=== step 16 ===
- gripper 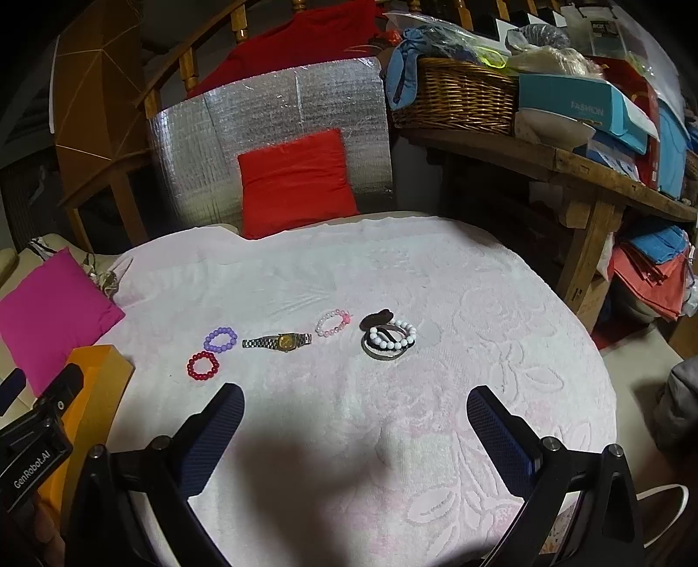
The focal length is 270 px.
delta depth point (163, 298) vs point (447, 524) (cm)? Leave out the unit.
38.2
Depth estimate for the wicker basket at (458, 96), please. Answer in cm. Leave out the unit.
49.3
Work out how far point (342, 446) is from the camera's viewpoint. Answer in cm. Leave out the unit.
24.7
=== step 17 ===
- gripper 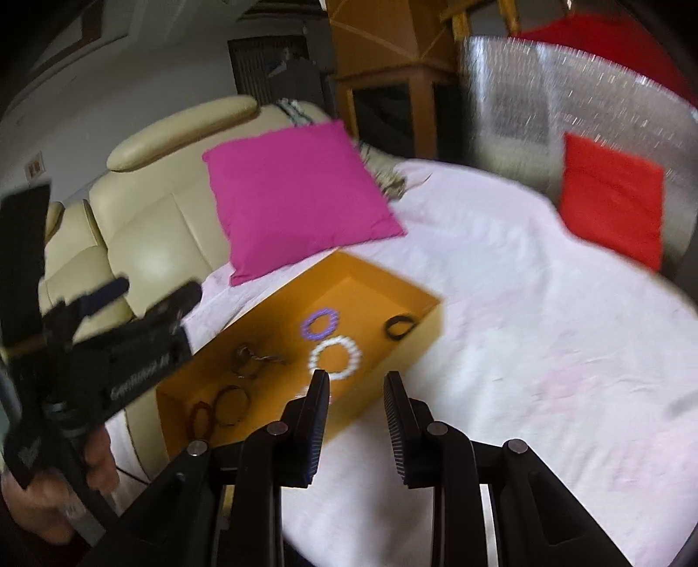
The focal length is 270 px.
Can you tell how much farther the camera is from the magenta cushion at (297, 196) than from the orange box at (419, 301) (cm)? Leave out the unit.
17.8
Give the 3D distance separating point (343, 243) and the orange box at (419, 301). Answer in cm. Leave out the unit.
26.3
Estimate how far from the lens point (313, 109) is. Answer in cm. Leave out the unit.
82.9
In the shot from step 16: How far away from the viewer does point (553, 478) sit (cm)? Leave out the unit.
4.5
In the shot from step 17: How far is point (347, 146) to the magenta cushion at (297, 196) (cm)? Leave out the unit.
20.4
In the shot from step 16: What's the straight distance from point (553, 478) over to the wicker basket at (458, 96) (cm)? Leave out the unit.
77.6
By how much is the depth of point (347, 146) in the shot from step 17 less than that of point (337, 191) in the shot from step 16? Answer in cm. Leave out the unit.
29.4
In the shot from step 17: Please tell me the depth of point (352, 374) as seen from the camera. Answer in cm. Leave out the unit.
30.7
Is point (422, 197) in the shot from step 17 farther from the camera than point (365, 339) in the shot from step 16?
Yes
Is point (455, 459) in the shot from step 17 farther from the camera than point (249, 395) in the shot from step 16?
No
